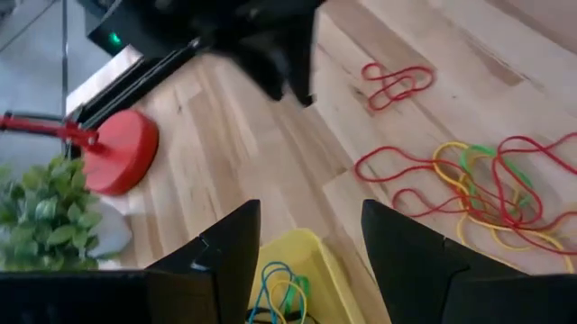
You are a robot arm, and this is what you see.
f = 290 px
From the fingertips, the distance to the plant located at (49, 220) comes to 33.7 centimetres.
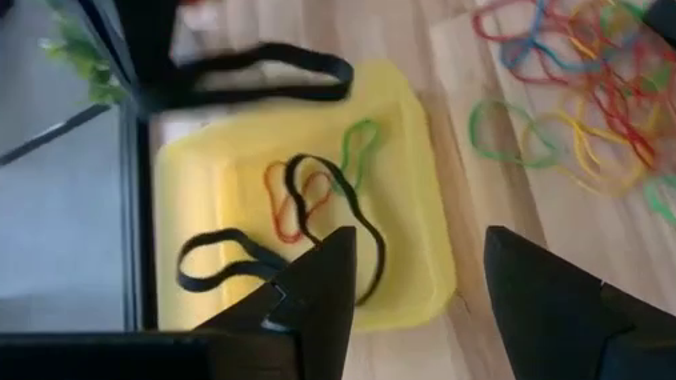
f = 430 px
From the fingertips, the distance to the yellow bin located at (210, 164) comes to 39.2 centimetres.
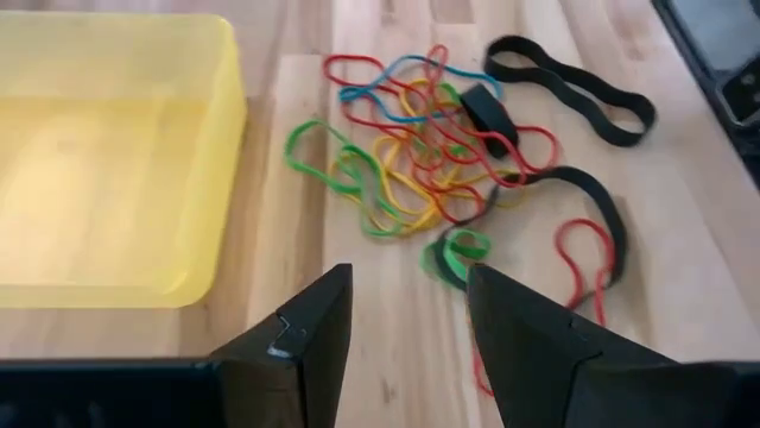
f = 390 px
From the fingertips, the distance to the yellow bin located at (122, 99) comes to 31.2 centimetres.
